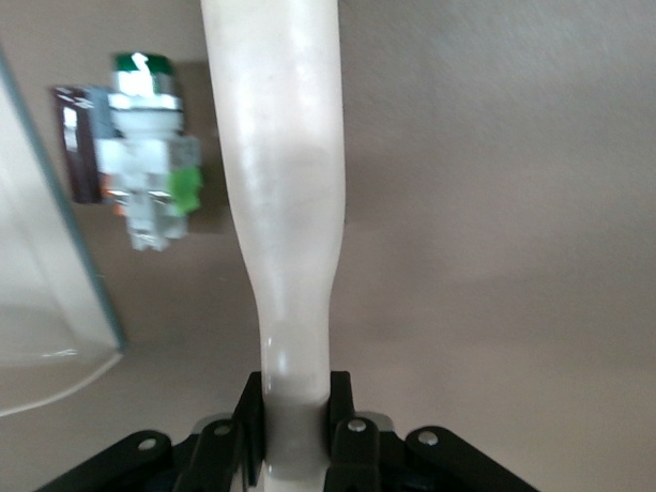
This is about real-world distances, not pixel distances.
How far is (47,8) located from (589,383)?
1.074 feet

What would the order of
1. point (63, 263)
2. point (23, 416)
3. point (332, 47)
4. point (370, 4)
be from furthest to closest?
point (23, 416) > point (63, 263) > point (370, 4) > point (332, 47)

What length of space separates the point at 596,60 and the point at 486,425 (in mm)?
193

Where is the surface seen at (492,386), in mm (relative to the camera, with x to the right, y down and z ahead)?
(90, 77, 227)

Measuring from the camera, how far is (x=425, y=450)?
0.341 ft

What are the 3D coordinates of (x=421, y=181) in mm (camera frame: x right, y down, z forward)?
(44, -31, 198)

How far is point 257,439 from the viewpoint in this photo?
13.0 cm

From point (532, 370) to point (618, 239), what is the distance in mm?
80

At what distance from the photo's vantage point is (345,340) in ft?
0.74

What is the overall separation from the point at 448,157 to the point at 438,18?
0.196 ft

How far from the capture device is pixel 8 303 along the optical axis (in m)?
0.24

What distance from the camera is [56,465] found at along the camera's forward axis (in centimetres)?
27.3

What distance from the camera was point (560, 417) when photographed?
0.23 m

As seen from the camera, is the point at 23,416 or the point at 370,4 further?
the point at 23,416

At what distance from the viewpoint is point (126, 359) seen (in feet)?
0.80

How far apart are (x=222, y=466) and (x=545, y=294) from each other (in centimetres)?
17.8

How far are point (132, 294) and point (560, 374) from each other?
23.8 centimetres

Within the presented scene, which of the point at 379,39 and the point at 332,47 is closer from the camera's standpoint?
the point at 332,47

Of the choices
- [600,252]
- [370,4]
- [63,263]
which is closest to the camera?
[370,4]

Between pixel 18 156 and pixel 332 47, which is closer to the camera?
pixel 332 47

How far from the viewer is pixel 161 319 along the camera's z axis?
23.3 cm

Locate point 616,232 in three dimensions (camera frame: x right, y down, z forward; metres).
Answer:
(0.138, -0.006, 0.197)

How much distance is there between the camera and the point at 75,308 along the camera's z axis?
235 millimetres
